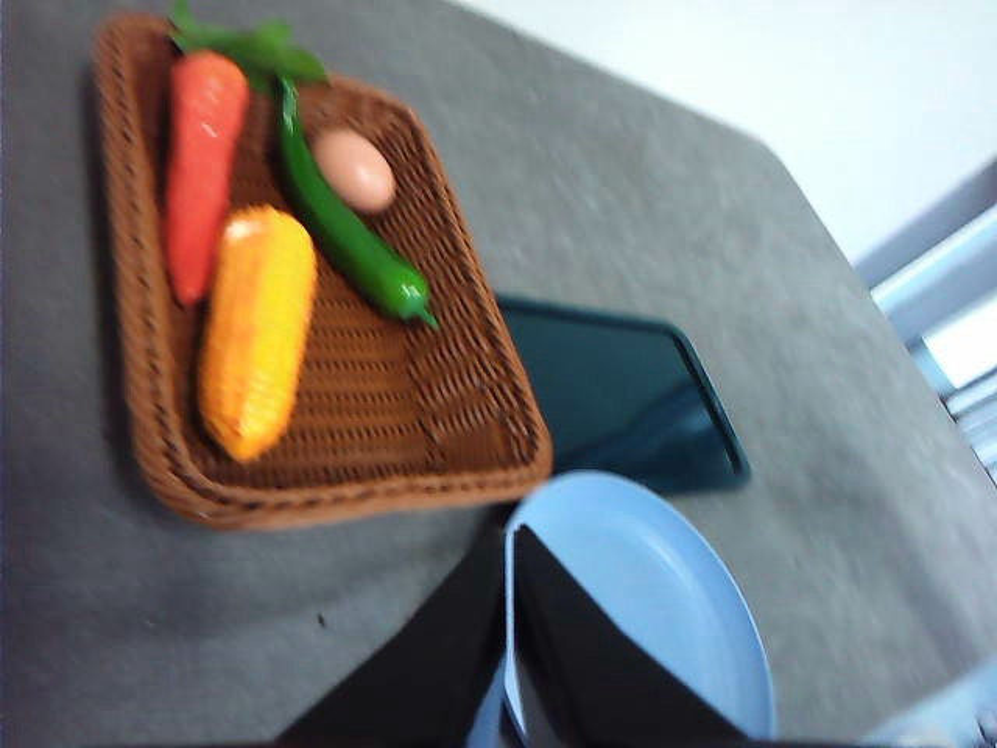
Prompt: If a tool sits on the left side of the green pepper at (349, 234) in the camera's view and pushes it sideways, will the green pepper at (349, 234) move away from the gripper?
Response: No

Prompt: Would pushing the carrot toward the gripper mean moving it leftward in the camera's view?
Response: No

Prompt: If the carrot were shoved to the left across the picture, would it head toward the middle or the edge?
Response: The edge

